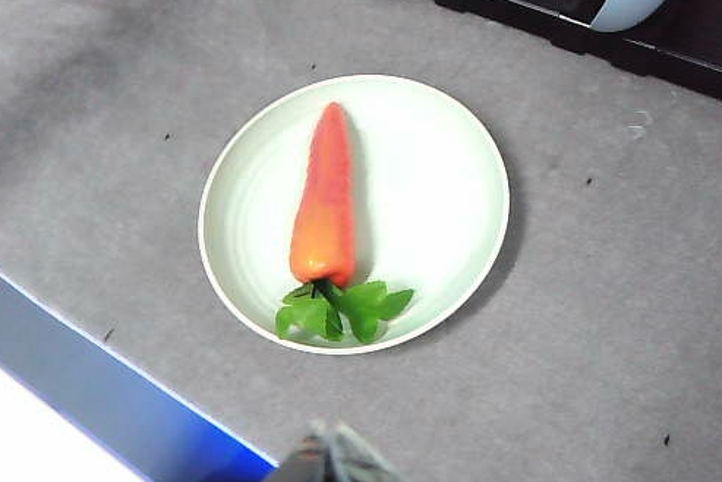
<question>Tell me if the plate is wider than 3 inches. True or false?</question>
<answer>True.</answer>
